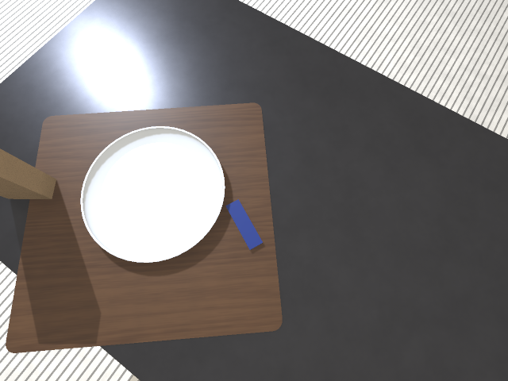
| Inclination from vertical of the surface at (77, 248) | 90° |
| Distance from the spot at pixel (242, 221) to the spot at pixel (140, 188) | 200 mm |
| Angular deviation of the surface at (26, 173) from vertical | 0° |
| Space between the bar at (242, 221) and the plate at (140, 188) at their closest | 10 mm |
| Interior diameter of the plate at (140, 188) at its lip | 250 mm |
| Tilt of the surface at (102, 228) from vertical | 70° |
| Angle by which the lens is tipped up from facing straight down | 18° |
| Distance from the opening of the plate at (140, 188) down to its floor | 14 mm |
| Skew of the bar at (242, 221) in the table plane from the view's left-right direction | 61° |
